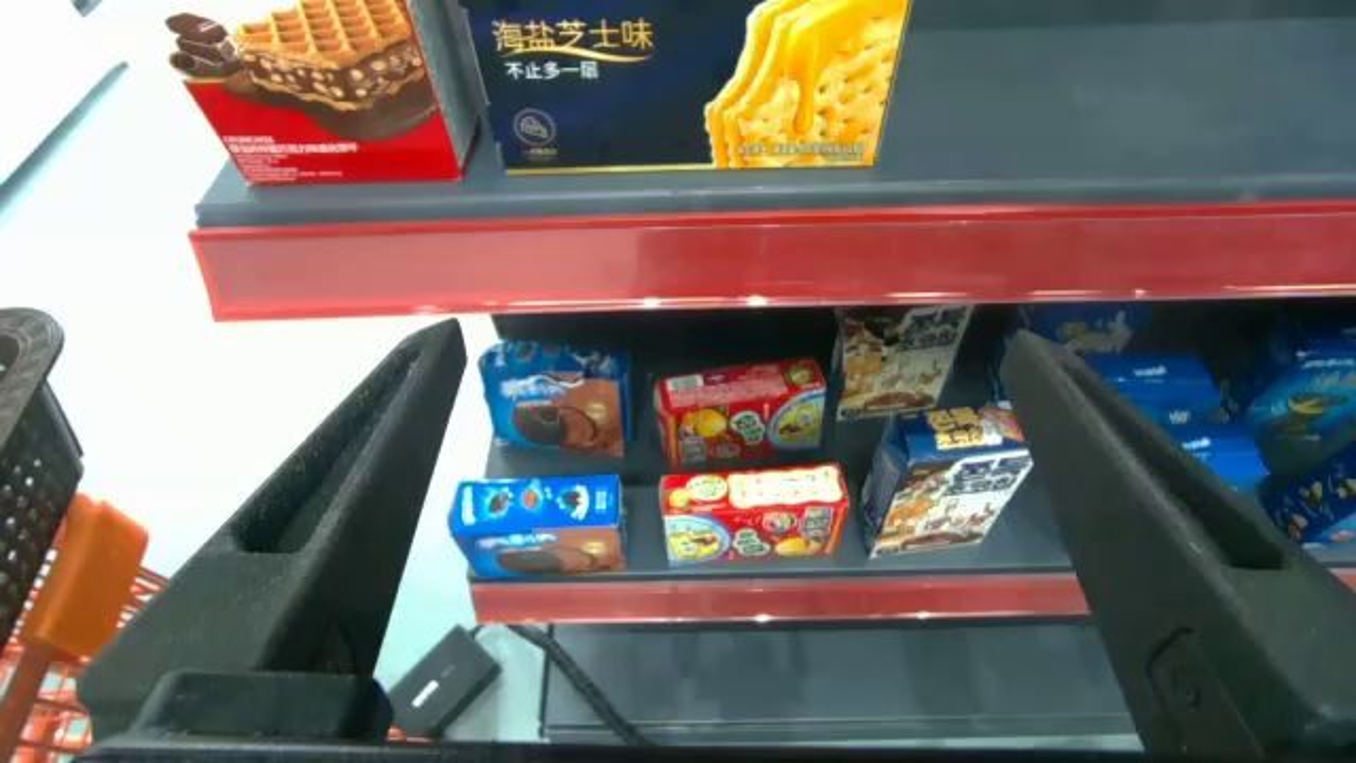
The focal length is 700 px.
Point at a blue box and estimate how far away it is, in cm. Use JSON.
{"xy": [534, 526], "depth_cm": 55.2}
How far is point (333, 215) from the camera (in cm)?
29.9
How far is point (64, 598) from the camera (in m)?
0.341
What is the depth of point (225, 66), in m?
0.260
